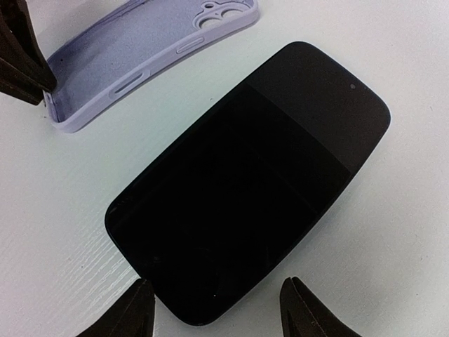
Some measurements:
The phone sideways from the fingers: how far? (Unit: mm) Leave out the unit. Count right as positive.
12
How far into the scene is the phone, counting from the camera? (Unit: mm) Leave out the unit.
103
